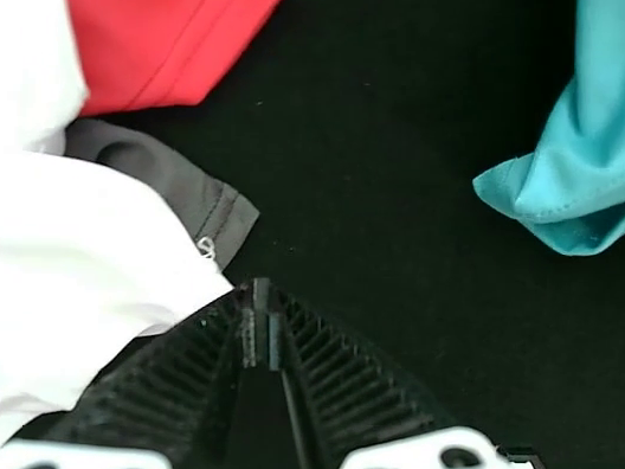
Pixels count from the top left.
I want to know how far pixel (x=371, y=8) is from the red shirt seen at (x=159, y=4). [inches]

2.6

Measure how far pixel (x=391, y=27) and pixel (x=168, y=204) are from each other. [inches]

3.7

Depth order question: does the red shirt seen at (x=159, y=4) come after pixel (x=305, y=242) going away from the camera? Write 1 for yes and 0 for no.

0

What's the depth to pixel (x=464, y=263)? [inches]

8.2

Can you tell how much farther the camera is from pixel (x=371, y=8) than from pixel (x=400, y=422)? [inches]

3.4

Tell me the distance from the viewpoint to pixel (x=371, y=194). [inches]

7.8

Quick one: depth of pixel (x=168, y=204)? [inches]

7.1

